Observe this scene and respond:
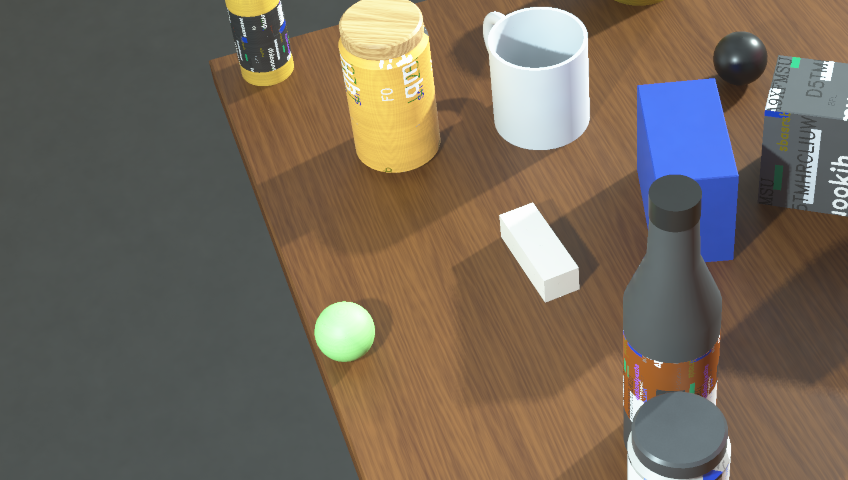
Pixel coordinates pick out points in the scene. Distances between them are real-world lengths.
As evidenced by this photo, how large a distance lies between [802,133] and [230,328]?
3.387ft

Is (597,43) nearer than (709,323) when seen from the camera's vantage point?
No

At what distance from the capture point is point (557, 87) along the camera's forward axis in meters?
1.24

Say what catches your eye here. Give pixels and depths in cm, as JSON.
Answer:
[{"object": "box", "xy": [691, 150], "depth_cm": 114.6}, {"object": "bottle", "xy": [671, 305], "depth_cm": 95.3}]

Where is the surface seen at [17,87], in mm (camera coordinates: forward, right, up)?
(2408, -607, 228)

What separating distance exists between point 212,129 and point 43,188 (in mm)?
250

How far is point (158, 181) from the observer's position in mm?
2236

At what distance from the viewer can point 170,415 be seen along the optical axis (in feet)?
6.38

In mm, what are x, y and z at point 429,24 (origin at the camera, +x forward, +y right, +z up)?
(1412, 5, 189)

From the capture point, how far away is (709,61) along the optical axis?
4.407 ft

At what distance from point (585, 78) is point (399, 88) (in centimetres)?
15.3

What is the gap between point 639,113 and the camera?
120.2 centimetres

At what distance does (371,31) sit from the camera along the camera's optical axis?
3.941ft

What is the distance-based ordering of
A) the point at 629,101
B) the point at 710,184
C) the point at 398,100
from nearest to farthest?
the point at 710,184
the point at 398,100
the point at 629,101

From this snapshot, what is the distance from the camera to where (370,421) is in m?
1.11

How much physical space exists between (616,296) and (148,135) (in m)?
1.27

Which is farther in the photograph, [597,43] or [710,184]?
[597,43]

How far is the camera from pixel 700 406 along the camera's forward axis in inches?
38.12
